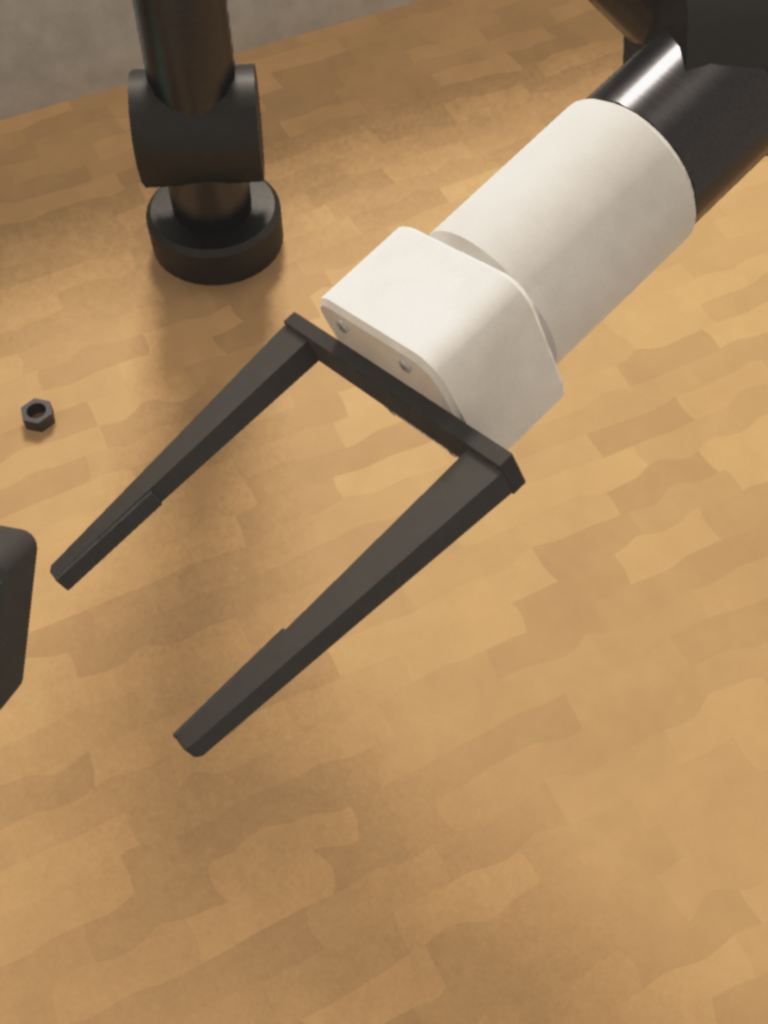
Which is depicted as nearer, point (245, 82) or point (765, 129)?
point (765, 129)

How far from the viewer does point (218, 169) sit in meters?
0.706

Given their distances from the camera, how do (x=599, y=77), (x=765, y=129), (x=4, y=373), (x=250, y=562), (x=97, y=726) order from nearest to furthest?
1. (x=765, y=129)
2. (x=97, y=726)
3. (x=250, y=562)
4. (x=4, y=373)
5. (x=599, y=77)

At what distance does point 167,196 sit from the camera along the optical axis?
78.3cm

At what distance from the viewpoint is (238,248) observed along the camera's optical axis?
0.756 metres

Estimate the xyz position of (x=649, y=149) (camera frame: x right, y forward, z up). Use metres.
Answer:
(0.085, 0.340, 0.116)

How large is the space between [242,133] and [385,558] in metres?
0.468

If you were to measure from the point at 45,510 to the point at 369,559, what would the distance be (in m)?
0.418

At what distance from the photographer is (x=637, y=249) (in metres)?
0.345

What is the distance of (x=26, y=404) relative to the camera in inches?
27.83

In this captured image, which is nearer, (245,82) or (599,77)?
(245,82)

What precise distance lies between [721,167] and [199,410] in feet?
1.432

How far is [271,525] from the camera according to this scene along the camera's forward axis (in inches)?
26.29

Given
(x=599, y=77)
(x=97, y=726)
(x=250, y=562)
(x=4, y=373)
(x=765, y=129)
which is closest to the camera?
(x=765, y=129)

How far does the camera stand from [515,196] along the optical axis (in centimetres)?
33.9

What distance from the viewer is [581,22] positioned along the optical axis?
96.4cm

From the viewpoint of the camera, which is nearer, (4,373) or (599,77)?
(4,373)

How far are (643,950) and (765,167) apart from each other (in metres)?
0.620

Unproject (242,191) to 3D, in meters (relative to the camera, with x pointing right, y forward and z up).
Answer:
(-0.100, 0.749, 0.226)

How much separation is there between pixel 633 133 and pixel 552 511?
0.356m

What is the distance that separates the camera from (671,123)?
0.344m

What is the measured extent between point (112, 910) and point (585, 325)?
385 millimetres

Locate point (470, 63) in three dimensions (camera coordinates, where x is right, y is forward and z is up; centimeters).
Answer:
(7.6, 93.0, 39.3)
